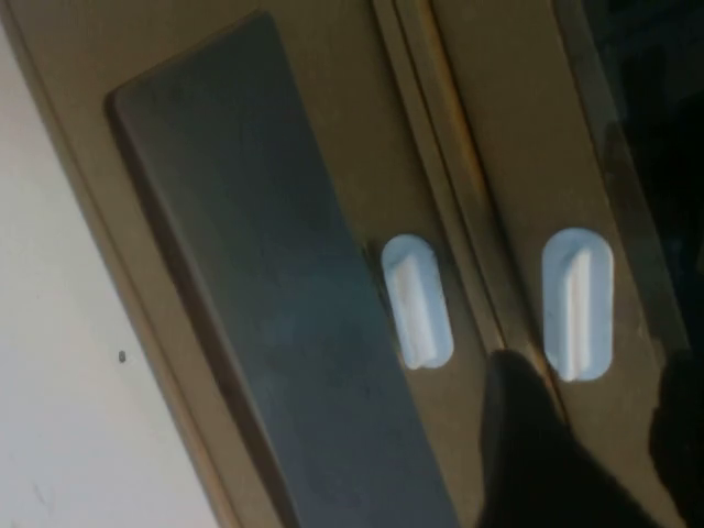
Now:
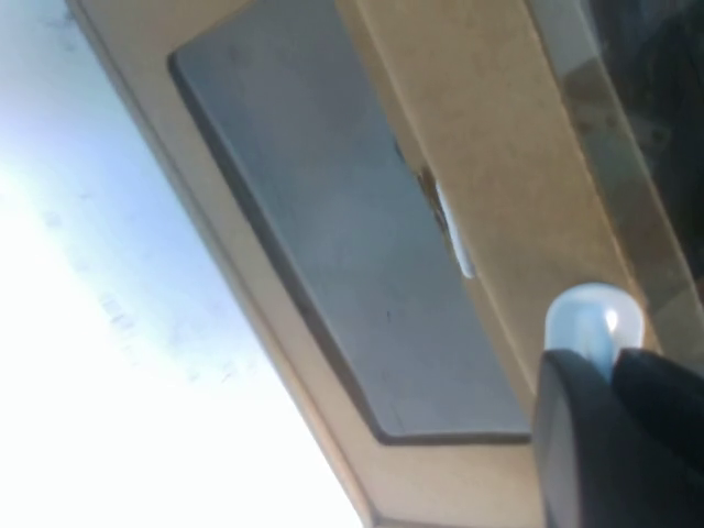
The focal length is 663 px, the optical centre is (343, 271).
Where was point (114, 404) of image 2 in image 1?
out of view
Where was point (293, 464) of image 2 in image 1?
out of view
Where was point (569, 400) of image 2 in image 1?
on the gripper
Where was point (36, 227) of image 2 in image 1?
out of view
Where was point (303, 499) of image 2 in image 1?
out of view
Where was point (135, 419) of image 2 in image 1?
out of view
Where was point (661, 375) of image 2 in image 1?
on the gripper
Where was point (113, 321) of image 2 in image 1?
out of view
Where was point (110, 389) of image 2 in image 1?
out of view
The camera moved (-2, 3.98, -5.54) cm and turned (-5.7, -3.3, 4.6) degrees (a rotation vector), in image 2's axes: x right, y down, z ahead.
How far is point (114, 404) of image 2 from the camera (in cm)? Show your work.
Same point in image 1: out of view, so can't triangulate
Depth: about 25.2 cm
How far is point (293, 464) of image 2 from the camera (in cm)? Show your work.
Same point in image 1: out of view, so can't triangulate
Depth: about 31.1 cm
